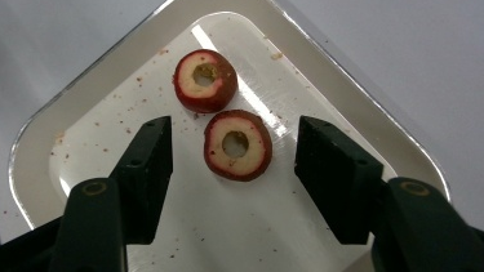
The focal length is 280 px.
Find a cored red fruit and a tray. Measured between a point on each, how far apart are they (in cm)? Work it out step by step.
Cored red fruit: at (238, 139), depth ≈ 11.6 cm
Tray: at (238, 226), depth ≈ 12.7 cm
Difference in the image plane ≈ 4.0 cm
Depth difference = 12.7 - 11.6 = 1.1 cm
Distance = sqrt(difference in the image plane^2 + depth difference^2) = sqrt(4.0^2 + 1.1^2) = 4.1 cm
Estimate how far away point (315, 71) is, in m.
0.126
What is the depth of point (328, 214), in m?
0.081
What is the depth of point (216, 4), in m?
0.142
